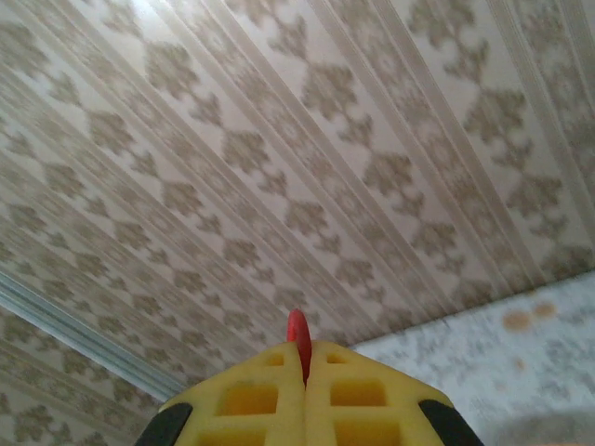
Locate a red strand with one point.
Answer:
(297, 330)

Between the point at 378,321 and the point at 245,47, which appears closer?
the point at 245,47

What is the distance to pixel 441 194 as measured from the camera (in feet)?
1.620

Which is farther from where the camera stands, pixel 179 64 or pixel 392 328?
pixel 392 328

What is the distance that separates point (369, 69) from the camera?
0.407 m

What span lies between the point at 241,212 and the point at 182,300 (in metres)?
0.276

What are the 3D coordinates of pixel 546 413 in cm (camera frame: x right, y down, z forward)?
(30.1, 23.3, 43.9)

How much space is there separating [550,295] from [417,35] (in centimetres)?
42.1

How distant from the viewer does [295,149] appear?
0.483 m

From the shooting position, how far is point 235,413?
7.2cm

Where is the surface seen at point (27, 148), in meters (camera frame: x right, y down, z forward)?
(-0.412, -0.113, 0.542)

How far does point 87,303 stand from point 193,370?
297 mm

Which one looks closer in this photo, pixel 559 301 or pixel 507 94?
pixel 507 94

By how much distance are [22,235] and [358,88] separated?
0.659m

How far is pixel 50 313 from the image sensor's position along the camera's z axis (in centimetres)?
79.3

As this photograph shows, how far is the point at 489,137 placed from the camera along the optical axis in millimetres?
436

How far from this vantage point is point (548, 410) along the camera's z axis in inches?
17.27

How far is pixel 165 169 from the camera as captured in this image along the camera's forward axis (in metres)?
0.532
